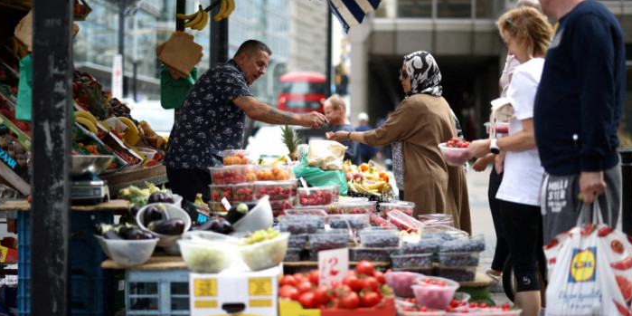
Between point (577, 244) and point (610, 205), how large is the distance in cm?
32

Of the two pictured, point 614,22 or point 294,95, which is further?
point 294,95

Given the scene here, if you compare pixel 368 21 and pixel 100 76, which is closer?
pixel 368 21

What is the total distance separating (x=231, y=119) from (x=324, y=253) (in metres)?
2.58

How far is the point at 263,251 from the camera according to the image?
3.50 metres

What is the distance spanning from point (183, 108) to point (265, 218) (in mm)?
2105

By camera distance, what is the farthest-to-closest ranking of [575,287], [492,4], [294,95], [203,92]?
[294,95]
[492,4]
[203,92]
[575,287]

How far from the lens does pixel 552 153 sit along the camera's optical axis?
3.60 metres

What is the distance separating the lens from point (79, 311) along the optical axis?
4.38 m

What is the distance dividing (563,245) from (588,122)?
0.62 m

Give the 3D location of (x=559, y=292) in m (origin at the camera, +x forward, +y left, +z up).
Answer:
(3.42, -1.19, -0.66)

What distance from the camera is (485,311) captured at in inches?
136

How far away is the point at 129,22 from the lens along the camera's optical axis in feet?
225

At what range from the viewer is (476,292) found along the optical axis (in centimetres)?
386

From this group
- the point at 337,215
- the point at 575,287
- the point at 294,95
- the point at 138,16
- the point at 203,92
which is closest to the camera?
the point at 575,287

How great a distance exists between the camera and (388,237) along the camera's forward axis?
398cm

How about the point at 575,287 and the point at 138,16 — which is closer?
the point at 575,287

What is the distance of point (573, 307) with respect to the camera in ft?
11.0

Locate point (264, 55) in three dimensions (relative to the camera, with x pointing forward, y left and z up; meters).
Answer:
(6.00, 0.44, 0.87)

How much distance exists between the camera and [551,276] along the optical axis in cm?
350

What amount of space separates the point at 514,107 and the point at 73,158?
2.53 meters

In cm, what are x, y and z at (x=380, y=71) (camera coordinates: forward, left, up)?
(3670, -335, 453)

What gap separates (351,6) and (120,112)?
2.74 meters
